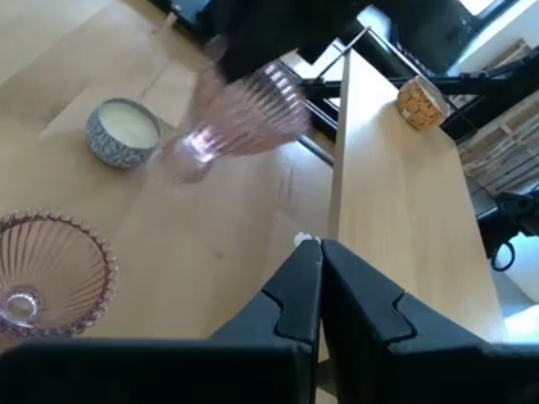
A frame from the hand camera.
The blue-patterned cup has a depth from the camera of 36.2 cm.
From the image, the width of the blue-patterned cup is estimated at 5.7 cm.
